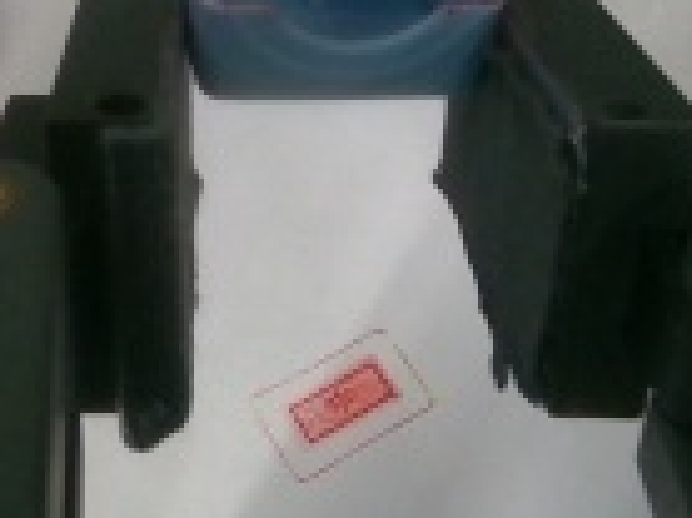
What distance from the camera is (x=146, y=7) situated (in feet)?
0.322

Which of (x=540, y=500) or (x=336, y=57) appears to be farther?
(x=540, y=500)

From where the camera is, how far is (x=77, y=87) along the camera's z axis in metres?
0.084

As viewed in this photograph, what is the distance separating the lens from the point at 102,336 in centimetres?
8.3

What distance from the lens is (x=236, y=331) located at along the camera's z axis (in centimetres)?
15.3

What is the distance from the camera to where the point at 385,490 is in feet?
0.470

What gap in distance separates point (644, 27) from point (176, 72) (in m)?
0.120

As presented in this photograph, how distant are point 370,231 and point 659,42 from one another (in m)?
0.063

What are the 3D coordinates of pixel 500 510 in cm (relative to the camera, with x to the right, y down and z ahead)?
(1.9, 3.1, 14.3)

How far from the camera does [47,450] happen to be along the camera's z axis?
0.186 ft

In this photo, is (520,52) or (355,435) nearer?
(520,52)

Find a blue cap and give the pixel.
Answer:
(341, 17)

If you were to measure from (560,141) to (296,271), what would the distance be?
79 millimetres

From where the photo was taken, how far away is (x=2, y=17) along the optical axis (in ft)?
0.596

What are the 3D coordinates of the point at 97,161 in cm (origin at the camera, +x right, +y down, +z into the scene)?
(-1.9, -0.7, 7.9)

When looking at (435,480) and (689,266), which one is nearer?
(689,266)

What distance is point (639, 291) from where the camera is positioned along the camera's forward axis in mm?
89

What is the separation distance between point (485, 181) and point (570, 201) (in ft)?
0.061
